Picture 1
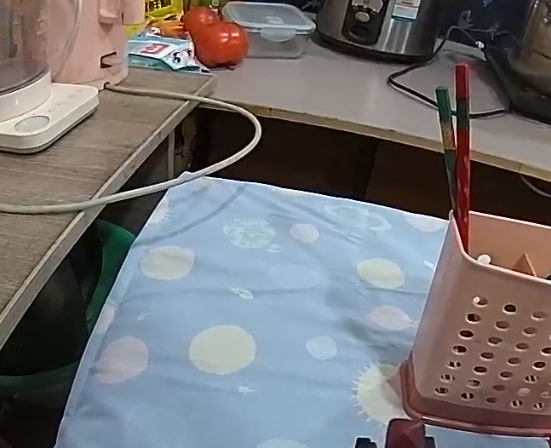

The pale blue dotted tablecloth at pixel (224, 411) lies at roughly 0.352 m from the camera.
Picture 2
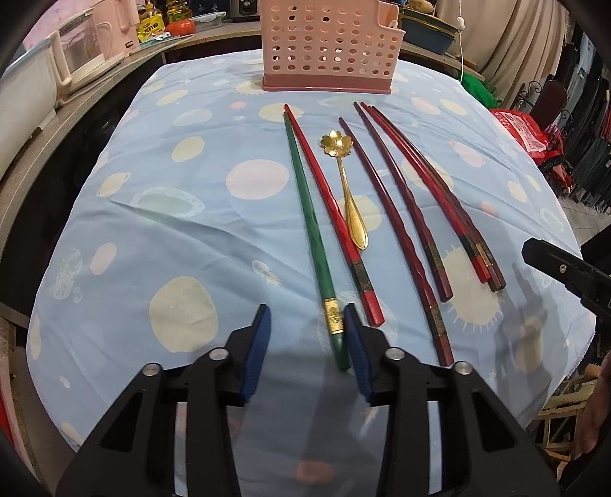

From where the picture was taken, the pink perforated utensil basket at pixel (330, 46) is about 0.208 m away.
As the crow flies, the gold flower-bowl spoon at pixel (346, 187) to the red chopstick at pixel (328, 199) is 0.021 m.
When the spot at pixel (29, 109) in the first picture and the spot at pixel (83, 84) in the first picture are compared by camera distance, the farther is the spot at pixel (83, 84) in the first picture.
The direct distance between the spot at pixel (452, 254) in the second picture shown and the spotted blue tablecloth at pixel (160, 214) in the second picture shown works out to 0.221 m.
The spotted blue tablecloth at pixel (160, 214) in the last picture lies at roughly 0.154 m from the camera.
